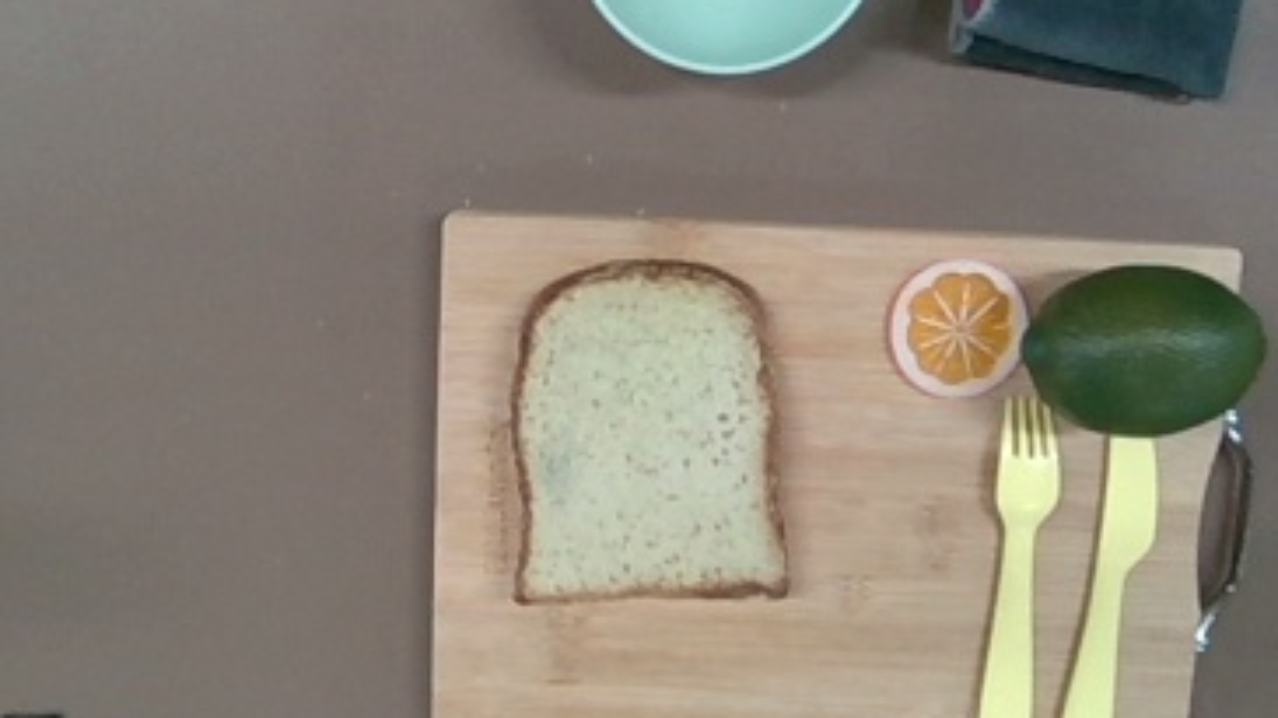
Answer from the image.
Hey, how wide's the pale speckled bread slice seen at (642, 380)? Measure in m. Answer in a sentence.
The pale speckled bread slice seen at (642, 380) is approximately 0.11 m in width.
